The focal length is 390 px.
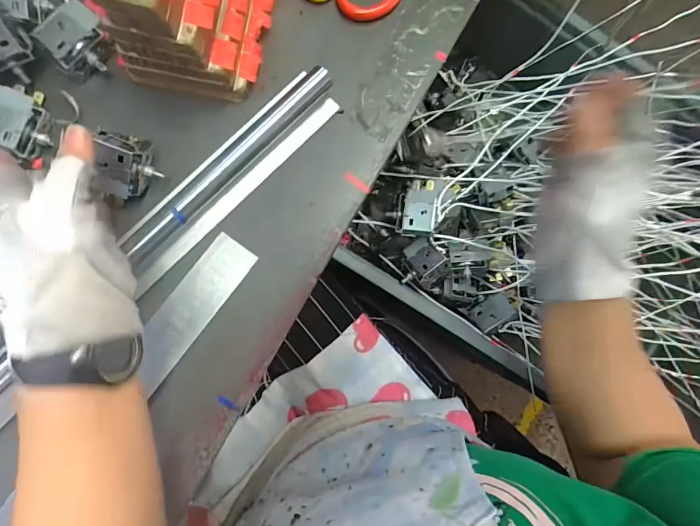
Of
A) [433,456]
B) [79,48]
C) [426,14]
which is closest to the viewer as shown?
[433,456]

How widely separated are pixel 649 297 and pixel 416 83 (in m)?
0.391

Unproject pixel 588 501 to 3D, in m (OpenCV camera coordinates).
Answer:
(0.133, 0.133, 0.220)

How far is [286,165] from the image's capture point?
0.331 m

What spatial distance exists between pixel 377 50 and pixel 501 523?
0.357 meters

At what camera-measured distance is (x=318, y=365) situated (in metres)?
0.436

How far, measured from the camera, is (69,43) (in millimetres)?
302

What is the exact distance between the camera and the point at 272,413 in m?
0.469

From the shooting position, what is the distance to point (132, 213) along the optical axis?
1.052 feet

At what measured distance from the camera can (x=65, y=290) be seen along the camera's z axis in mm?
206

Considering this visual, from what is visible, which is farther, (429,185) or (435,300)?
(435,300)

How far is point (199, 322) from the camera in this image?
12.67 inches

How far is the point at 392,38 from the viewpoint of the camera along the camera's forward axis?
350 millimetres

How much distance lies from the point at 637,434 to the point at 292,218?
0.330 meters

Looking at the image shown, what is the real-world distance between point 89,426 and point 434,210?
320 mm

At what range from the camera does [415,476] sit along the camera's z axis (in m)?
0.260

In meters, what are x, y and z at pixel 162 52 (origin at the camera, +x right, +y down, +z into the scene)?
(-0.128, -0.144, 0.269)

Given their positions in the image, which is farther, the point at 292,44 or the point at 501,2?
the point at 501,2

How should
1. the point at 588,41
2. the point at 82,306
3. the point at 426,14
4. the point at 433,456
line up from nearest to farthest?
the point at 82,306, the point at 433,456, the point at 426,14, the point at 588,41

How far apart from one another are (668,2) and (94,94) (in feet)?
1.926

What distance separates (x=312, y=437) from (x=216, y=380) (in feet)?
0.427

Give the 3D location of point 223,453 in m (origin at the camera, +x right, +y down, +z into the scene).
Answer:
(-0.142, 0.214, 0.442)
